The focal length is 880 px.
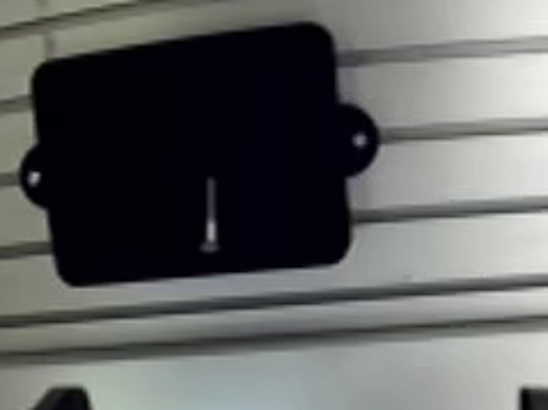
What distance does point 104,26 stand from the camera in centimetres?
56.6

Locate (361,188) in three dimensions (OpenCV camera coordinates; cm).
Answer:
(5.5, -1.0, 55.2)

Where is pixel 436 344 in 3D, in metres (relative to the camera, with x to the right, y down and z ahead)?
(0.103, 0.089, 0.548)

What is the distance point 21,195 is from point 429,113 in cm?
28.3

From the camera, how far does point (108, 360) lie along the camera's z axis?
593mm

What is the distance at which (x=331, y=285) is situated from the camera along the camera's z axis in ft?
1.859

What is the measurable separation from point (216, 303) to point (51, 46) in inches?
8.14

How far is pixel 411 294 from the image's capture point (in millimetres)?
560

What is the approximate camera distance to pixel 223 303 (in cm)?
58.4

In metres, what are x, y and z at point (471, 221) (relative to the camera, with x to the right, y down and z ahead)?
(0.123, 0.010, 0.542)

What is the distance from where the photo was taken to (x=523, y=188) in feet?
1.745

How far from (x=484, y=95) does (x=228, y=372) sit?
24.5cm

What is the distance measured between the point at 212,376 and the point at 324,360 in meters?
0.078

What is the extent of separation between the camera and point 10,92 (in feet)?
1.926

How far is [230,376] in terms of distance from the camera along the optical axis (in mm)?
579

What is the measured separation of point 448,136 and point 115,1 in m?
0.233

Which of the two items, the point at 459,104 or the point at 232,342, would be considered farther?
the point at 232,342

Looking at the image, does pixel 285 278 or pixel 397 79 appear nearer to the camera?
pixel 397 79

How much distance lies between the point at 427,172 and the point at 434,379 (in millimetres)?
133

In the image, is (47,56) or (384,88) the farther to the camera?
(47,56)

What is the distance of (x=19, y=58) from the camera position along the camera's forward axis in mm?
581
